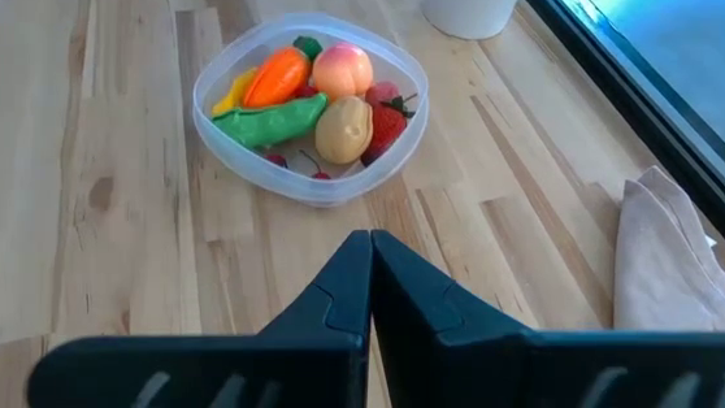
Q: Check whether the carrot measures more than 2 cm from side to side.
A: Yes
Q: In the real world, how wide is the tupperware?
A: 19.5 cm
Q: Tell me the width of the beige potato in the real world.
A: 4.5 cm
